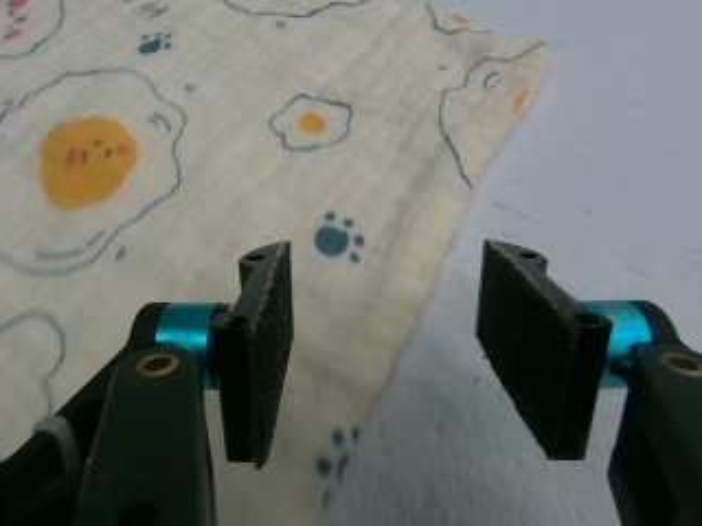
- I'd like the distance from the camera to the surface at (299, 86).
A) 0.08 m
B) 0.37 m
C) 0.17 m
- C
- Range to the surface at (170, 132)?
A) 0.10 m
B) 0.06 m
C) 0.16 m
- C
- From this vantage point, how far off is the surface at (132, 139)?
A) 0.16 m
B) 0.09 m
- A
- In terms of depth, which comes first from the camera: the surface at (602, 321) or the surface at (481, 496)?
A) the surface at (481, 496)
B) the surface at (602, 321)
- B
- Could you estimate how far the surface at (551, 404) is from the camera?
A) 0.08 m
B) 0.03 m
C) 0.04 m
- A
- what is distance of the surface at (64, 33) to the camera
A) 0.19 m
B) 0.38 m
- A
